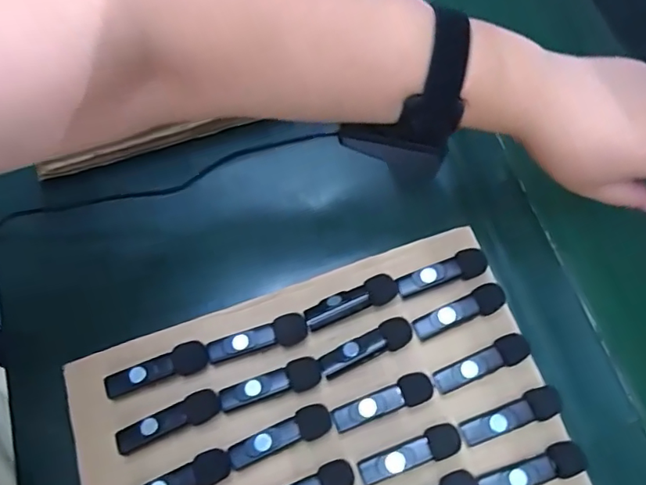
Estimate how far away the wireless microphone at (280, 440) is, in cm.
32.2
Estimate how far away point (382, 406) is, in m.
0.32
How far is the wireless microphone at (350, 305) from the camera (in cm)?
35.1
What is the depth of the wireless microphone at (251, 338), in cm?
34.3
